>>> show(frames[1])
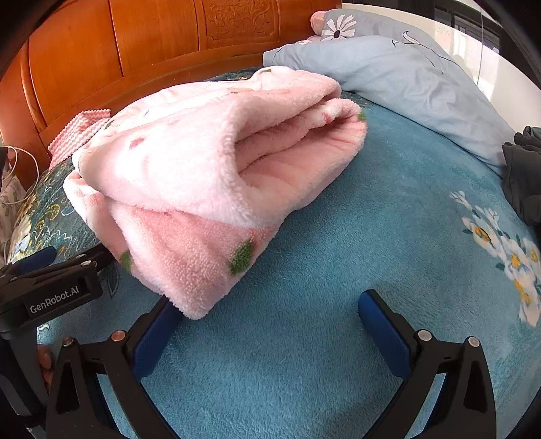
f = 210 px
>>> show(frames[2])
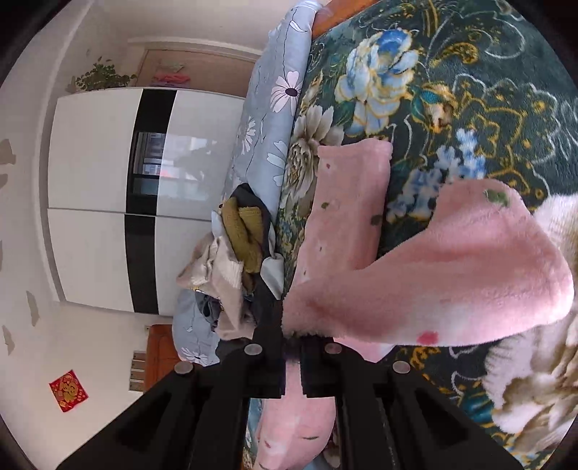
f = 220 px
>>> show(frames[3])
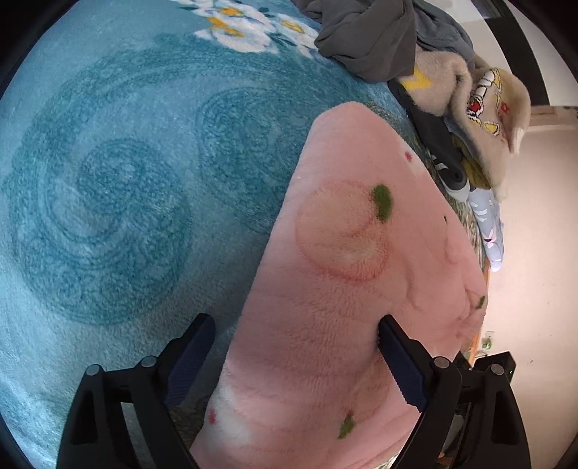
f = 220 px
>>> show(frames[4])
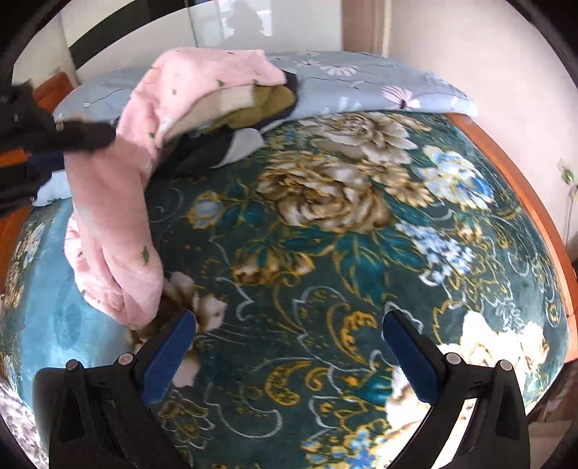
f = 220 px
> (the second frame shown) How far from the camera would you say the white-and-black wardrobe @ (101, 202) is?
Estimated at 1320 millimetres.
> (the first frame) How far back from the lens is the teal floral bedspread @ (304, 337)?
Roughly 92 millimetres.
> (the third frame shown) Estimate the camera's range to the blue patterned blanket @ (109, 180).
Roughly 81 millimetres.
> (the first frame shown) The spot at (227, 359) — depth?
The camera is 85 millimetres from the spot at (227, 359).
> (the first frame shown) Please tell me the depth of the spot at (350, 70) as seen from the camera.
The spot at (350, 70) sits about 313 millimetres away.
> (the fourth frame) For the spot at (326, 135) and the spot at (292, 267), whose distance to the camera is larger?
That would be the spot at (326, 135).
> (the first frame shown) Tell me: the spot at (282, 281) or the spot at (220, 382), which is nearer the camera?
It's the spot at (220, 382).
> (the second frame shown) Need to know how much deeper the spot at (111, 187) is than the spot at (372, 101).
Estimated 1071 millimetres.
